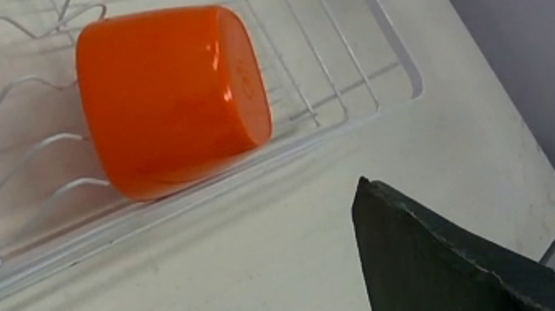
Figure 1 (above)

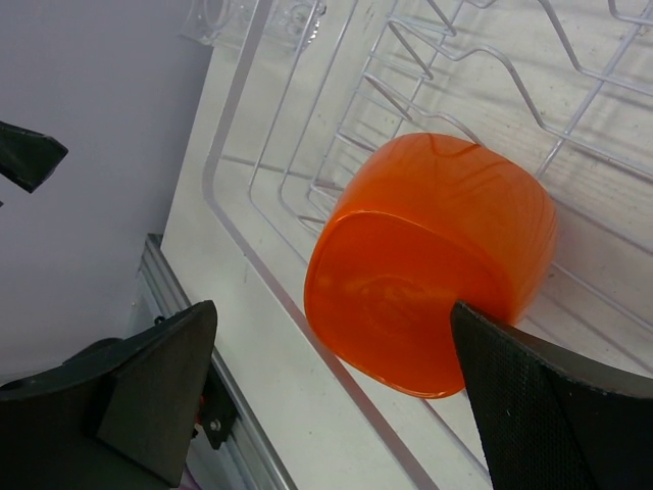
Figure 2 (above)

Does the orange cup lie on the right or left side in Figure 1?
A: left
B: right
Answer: A
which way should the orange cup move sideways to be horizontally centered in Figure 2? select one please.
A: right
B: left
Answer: B
